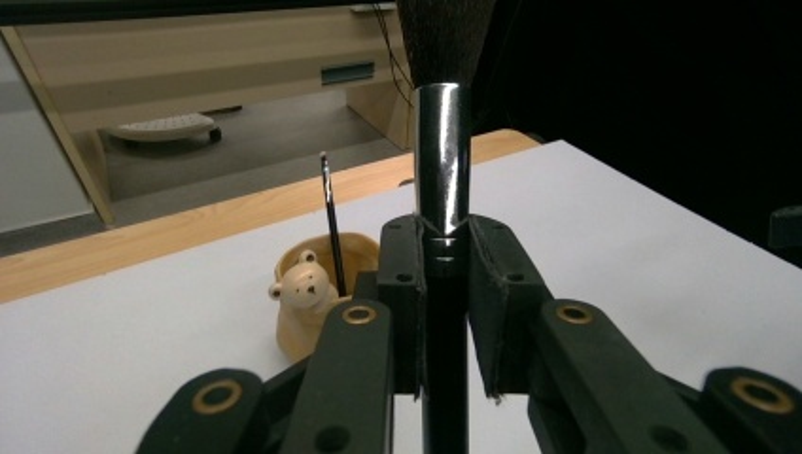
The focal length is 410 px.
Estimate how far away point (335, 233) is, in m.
0.30
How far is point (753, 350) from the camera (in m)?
0.33
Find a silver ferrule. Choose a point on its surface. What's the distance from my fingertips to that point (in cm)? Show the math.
Where the fingertips would meet: at (436, 254), depth ~ 11.4 cm
Silver ferrule: at (441, 99), depth ~ 8.8 cm
Forward = object depth - fingertip depth = 8.8 - 11.4 = -2.6 cm
Right of the fingertips ~ -0.1 cm
Down from the fingertips ~ -3.5 cm
Straight-line distance = sqrt(forward**2 + right**2 + down**2) = sqrt((-2.6)**2 + (-0.1)**2 + (-3.5)**2) = 4.4 cm
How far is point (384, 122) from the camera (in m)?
1.89
